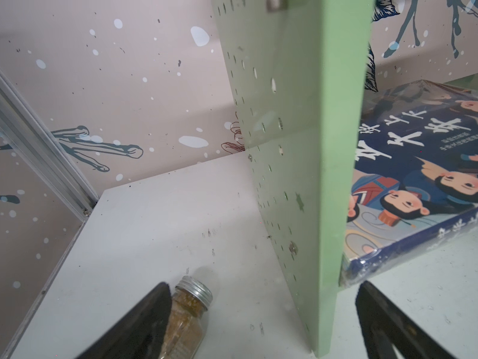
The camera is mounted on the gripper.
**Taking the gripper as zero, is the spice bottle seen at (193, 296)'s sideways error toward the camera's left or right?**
Left.

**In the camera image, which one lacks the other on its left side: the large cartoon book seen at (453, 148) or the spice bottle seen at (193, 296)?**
The spice bottle.

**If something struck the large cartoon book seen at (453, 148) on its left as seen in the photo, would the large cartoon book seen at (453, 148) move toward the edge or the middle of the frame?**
The edge.

